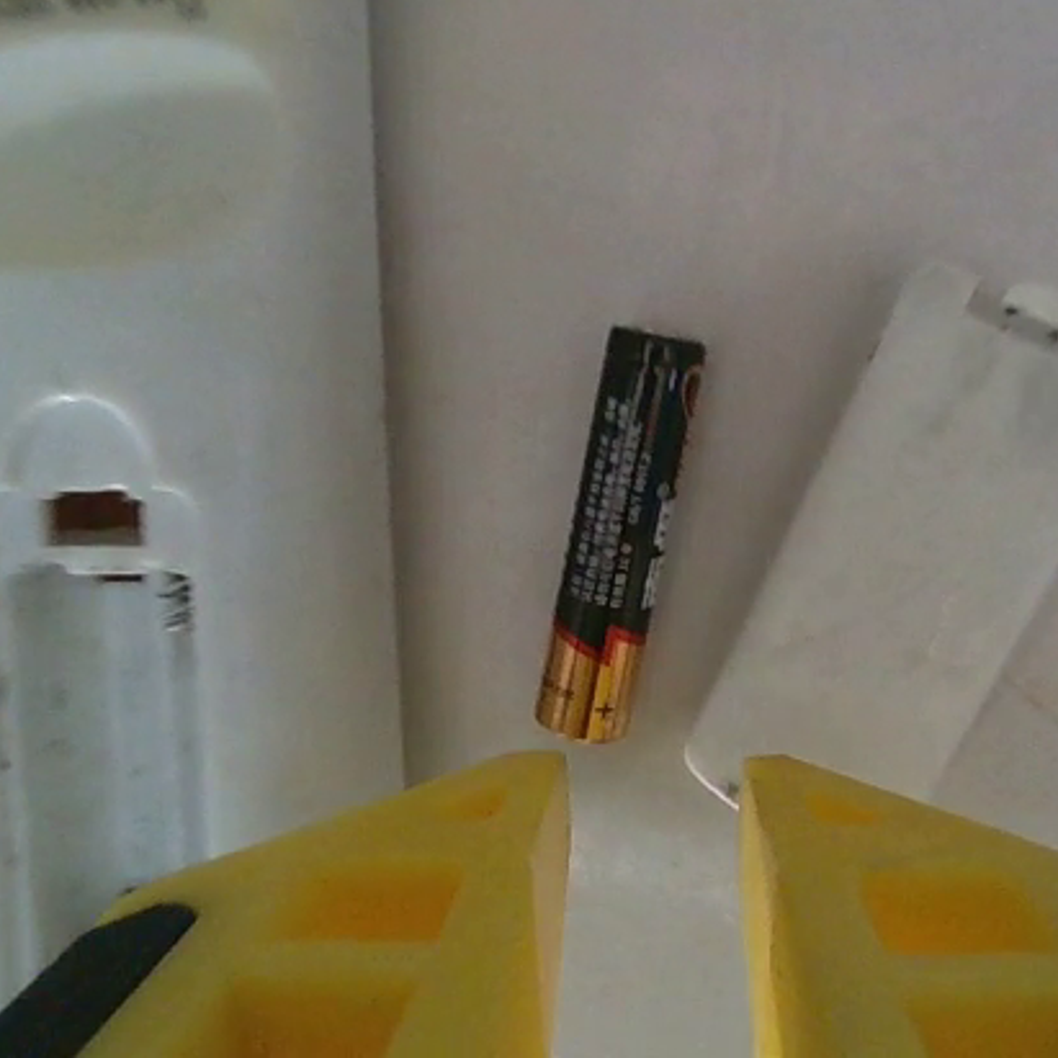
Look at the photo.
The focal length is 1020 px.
What length does the battery have, in centimeters? Return JSON.
=> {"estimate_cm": 4.3}
Camera-to-battery range, in centimeters? Return JSON.
=> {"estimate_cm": 10.2}
